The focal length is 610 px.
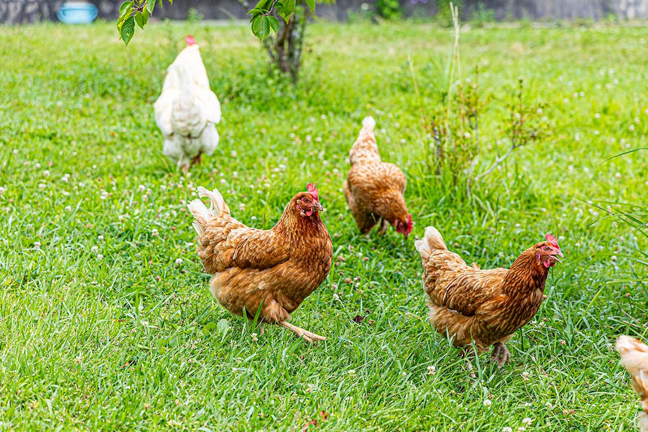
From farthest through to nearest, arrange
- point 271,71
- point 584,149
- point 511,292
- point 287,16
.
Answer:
point 271,71
point 584,149
point 511,292
point 287,16

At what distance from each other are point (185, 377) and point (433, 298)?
4.85 ft

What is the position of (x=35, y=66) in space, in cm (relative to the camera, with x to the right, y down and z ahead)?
(-426, -221, 902)

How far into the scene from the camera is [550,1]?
16.2 meters

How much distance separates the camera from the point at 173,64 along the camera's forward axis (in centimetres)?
593

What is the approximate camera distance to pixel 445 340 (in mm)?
3594

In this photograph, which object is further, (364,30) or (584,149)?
(364,30)

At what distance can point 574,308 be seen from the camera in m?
4.01

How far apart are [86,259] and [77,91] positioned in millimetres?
4656

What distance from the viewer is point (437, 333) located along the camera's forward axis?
3592 mm

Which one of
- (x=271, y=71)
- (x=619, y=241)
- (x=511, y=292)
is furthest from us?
(x=271, y=71)

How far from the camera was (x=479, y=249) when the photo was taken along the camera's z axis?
15.7 feet

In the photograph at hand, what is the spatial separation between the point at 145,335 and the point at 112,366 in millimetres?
361

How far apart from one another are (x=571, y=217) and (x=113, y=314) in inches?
150

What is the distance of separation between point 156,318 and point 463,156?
9.80 feet

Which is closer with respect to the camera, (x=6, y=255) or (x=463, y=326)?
(x=463, y=326)

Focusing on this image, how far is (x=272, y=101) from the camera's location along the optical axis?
8.01 m

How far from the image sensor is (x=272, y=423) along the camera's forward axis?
284 cm

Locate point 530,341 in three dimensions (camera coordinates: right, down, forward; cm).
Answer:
(128, 78, 381)

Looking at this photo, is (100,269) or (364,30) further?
(364,30)

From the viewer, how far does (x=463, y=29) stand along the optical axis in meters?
15.3

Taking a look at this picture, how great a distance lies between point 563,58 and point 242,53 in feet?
19.7

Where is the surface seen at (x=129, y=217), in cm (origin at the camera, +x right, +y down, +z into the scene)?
(-149, 2, 467)
